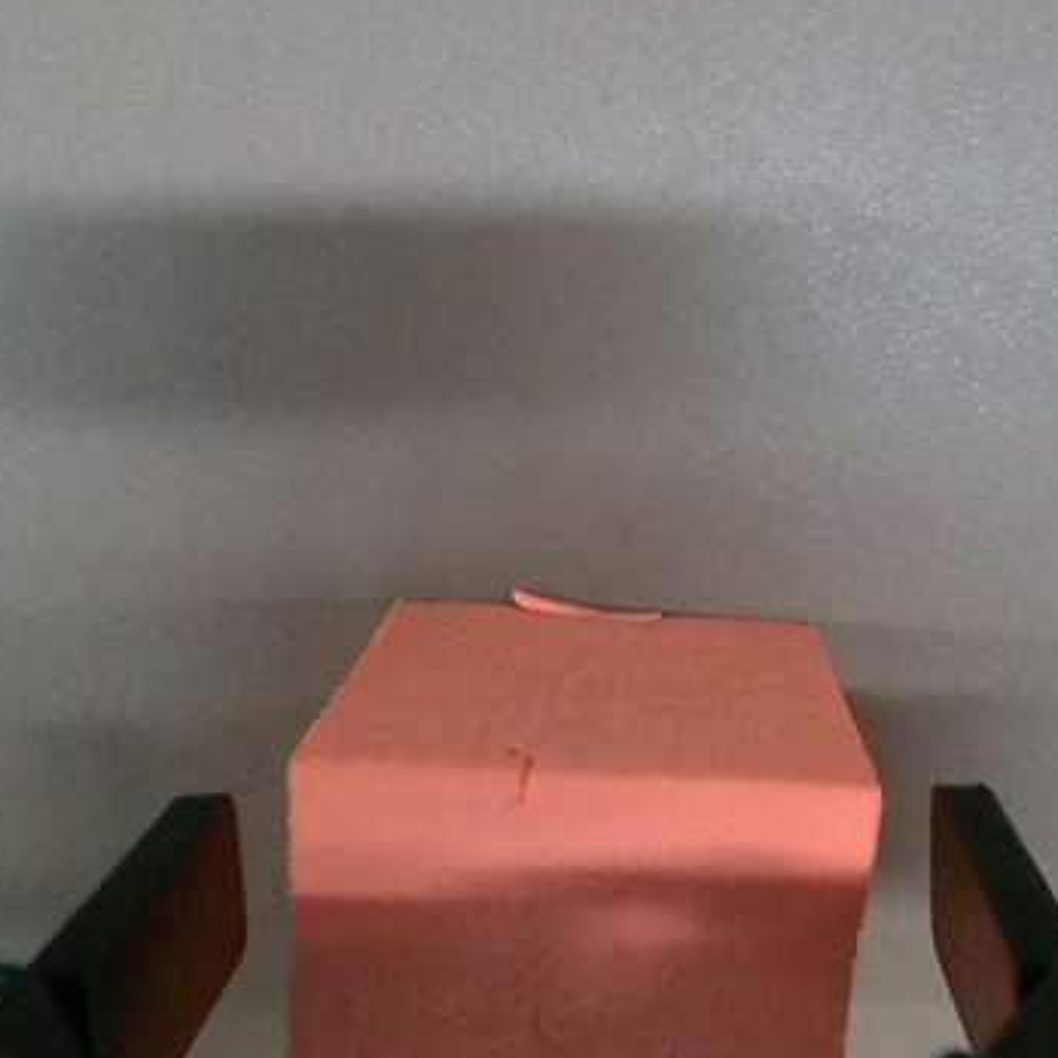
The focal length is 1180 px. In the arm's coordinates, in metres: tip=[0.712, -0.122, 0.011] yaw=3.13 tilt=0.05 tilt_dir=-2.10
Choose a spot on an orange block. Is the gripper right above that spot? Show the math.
Orange block: at (577, 876)
Spot straight below the gripper: (591, 836)
Offset right in the image ≈ 0.001 m
Offset up in the image ≈ 0.014 m (measured parallel to the ground, though from here the point appears below the landing spot)
Image right, in the arm's axes = (cos(yaw), sin(yaw)) = (cos(3.13), sin(3.13)) = (-1.000, 0.012)
Image up, in the arm's axes = (-sin(yaw), cos(yaw)) = (-0.012, -1.000)
Move = offset right * image right + offset up * image up = 0.001 * (-1.000, 0.012) + 0.014 * (-0.012, -1.000) = (-0.001, -0.014) m
New position = tip + move = (0.712, -0.122) + (-0.001, -0.014) = (0.711, -0.136) m
Distance to move = sqrt((-0.001)^2 + (-0.014)^2) = 0.014 m
Lined up (within 0.02 m)? 0.014 < 0.02, so yes
